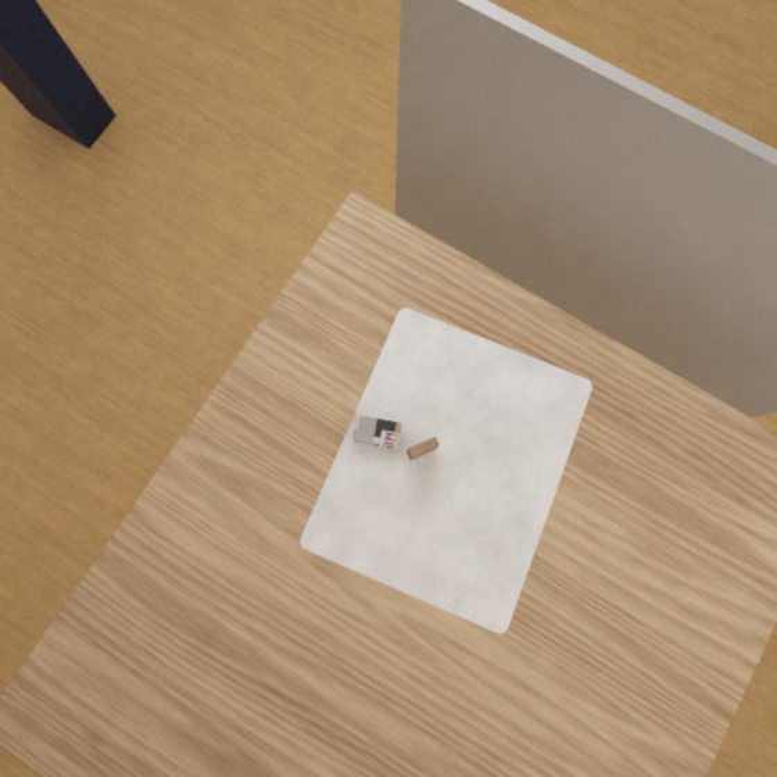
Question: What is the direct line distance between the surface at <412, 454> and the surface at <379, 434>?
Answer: 7.8 centimetres

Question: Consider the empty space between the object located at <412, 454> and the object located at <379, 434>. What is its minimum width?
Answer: 1.5 centimetres

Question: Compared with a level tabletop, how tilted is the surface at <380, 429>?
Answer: 0°

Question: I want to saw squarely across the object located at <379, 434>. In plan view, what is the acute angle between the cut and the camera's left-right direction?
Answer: 81°

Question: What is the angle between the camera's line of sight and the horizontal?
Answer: 79°

